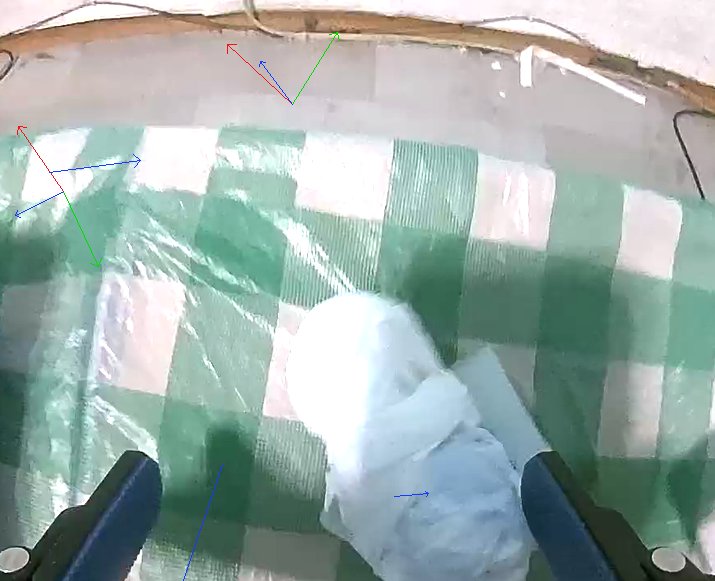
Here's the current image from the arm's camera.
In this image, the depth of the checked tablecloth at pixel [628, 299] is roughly 17 centimetres.
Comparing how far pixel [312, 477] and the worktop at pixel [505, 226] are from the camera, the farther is the worktop at pixel [505, 226].
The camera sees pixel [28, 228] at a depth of 17 centimetres.
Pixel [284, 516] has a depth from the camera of 14 centimetres.
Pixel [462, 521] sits 10 centimetres from the camera.
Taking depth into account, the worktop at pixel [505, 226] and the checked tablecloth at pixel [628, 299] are 6 centimetres apart.
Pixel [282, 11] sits 67 centimetres from the camera.
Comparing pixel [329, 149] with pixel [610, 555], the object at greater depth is pixel [329, 149].
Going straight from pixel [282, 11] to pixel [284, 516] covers 73 centimetres.
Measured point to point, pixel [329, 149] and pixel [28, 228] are 12 centimetres apart.
